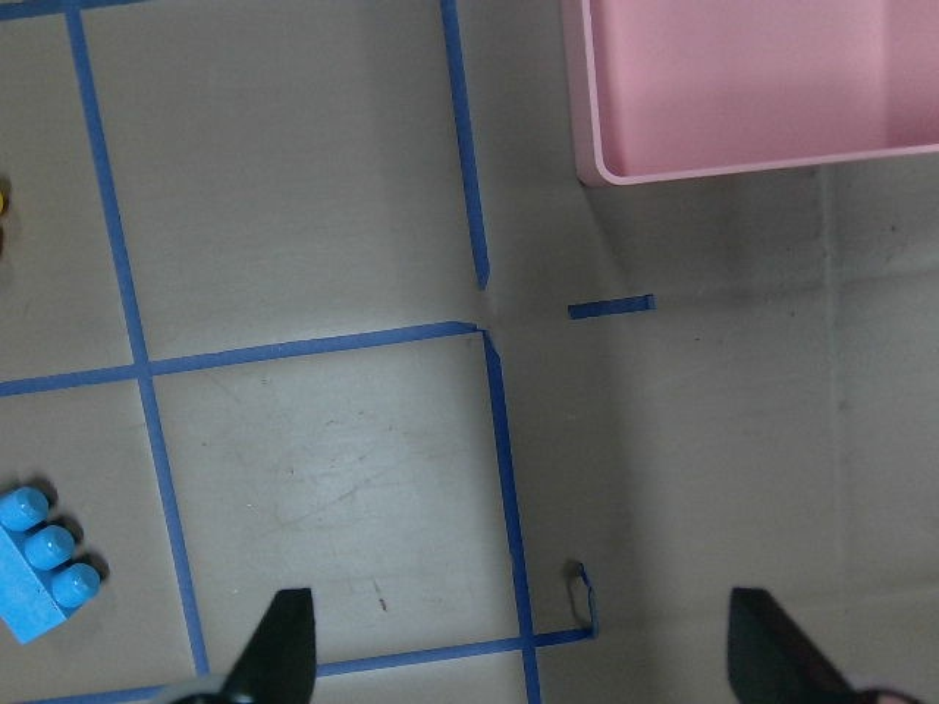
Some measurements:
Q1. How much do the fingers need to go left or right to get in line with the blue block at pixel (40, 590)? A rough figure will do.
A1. Roughly 12 inches to the left for the blue block at pixel (40, 590).

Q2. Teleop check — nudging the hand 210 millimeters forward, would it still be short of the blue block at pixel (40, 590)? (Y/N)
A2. Y

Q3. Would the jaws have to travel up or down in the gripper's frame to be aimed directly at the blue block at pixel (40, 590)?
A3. In the gripper frame, pointing straight at the blue block at pixel (40, 590) requires the gripper to move down.

